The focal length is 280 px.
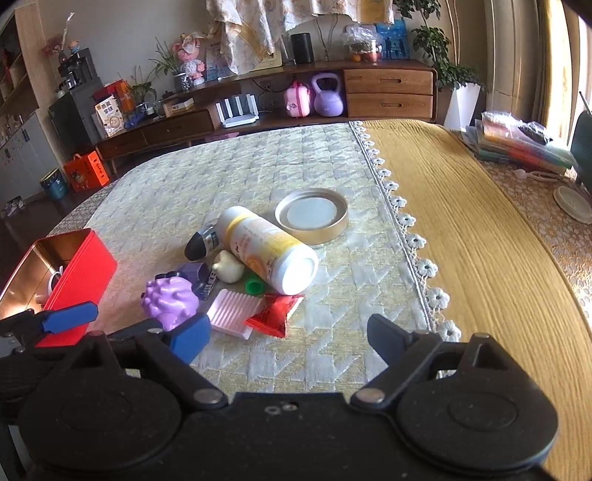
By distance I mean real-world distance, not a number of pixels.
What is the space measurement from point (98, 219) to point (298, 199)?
386 millimetres

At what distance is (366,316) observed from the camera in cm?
21.0

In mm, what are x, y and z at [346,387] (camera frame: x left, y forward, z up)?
(-39, 172, -94)

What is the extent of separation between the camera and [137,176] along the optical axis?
1.601 feet

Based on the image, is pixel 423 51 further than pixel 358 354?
Yes

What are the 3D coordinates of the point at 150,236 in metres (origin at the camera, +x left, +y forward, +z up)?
(0.194, 0.345, 0.023)

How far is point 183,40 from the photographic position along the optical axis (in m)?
1.370

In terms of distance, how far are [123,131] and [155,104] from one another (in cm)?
33.2

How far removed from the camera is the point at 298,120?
149.4cm

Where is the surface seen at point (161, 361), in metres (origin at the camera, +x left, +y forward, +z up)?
(0.037, 0.068, -0.031)

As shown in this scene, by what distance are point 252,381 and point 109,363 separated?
0.142 meters

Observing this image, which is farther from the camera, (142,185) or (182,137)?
(182,137)

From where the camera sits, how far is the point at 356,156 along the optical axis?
401 millimetres

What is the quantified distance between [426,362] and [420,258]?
19.1 centimetres

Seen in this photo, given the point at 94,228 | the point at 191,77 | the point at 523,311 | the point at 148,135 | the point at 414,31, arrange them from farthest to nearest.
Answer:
the point at 148,135 → the point at 191,77 → the point at 414,31 → the point at 94,228 → the point at 523,311

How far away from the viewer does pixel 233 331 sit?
213 mm

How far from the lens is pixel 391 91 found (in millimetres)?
1248

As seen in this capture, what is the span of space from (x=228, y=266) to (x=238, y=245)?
21 mm

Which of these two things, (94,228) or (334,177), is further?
(94,228)

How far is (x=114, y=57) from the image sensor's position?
1484mm

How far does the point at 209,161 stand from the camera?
0.482 metres

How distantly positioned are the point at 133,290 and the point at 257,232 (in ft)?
0.548

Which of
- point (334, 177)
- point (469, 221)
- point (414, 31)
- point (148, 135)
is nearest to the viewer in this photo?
point (469, 221)
